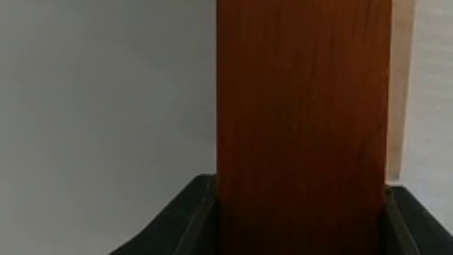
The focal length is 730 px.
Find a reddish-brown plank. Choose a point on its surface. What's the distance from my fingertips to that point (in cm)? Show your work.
Where the fingertips would meet: at (295, 197), depth ≈ 14.9 cm
Reddish-brown plank: at (302, 36), depth ≈ 12.2 cm
Forward = object depth - fingertip depth = 12.2 - 14.9 = -2.7 cm
Right of the fingertips ≈ 0.2 cm
Down from the fingertips ≈ -3.1 cm
Straight-line distance = √(forward² + right² + down²) = √((-2.7)² + 0.2² + (-3.1)²) = 4.1 cm
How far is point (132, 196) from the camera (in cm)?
22.5
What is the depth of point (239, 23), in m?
0.123
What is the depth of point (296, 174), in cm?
12.8
